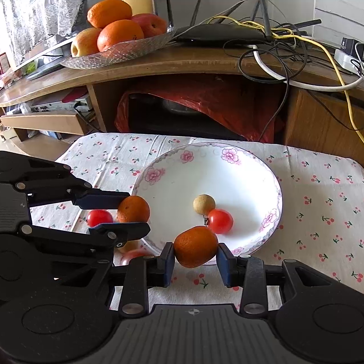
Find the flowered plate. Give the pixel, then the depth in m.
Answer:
(250, 165), 0.267 m

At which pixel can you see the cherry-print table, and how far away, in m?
(334,196), 0.235 m

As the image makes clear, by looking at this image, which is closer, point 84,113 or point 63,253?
point 63,253

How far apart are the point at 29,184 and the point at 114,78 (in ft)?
0.93

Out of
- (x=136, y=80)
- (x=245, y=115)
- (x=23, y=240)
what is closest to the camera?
(x=23, y=240)

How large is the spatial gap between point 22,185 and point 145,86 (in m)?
0.38

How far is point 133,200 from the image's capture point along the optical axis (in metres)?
0.18

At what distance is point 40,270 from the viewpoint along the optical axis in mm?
83

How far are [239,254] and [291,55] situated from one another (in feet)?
1.03

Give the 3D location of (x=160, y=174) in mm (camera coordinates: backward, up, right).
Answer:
(-283, 11, -30)

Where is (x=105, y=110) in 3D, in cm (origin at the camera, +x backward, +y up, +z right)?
(-43.5, 16.4, -17.5)

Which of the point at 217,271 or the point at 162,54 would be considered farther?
the point at 162,54

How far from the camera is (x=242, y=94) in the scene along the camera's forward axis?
0.40 meters

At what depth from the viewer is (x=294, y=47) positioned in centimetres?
36.2

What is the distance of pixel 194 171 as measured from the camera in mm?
293

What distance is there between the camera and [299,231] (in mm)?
215

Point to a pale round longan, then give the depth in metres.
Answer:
(204, 204), 0.234 metres

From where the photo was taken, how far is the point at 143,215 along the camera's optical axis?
0.18 metres

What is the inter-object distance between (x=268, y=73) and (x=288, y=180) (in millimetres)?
151

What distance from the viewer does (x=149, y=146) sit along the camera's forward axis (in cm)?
34.4

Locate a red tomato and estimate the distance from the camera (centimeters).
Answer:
(220, 221), 21.3 centimeters
